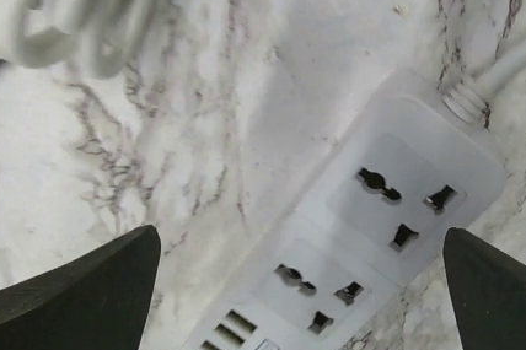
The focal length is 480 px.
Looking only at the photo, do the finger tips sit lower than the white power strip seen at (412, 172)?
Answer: Yes.
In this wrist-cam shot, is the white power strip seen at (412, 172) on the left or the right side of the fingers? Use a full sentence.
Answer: Aligning the TCP with the white power strip seen at (412, 172) requires a shift to the right.
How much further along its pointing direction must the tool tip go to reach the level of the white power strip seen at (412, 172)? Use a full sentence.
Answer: The forward distance from the fingertips along the tool axis to the white power strip seen at (412, 172) is 0.6 inches.
